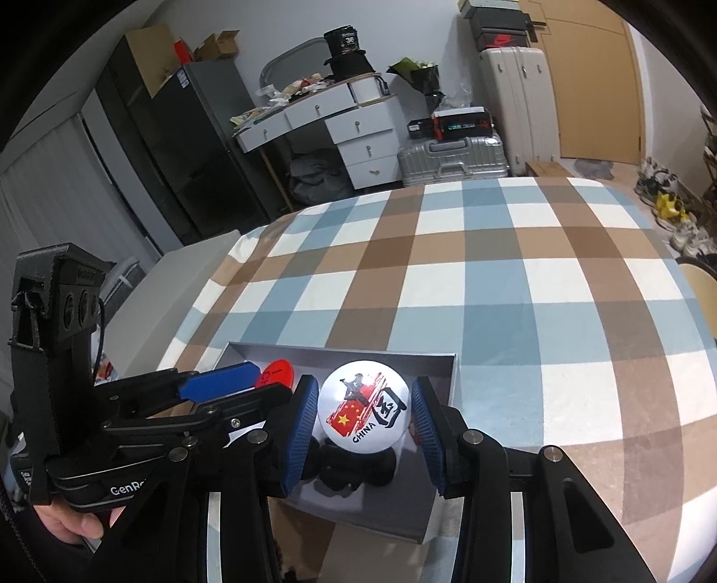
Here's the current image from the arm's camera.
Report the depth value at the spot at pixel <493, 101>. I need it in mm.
around 948 mm
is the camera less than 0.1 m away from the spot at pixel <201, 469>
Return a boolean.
true
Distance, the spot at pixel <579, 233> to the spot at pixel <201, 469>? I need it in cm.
around 37.3 cm
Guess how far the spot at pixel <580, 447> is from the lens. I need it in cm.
around 12.1 cm
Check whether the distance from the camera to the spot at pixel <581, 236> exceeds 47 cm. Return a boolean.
false
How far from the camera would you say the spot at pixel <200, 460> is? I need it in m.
around 0.064 m
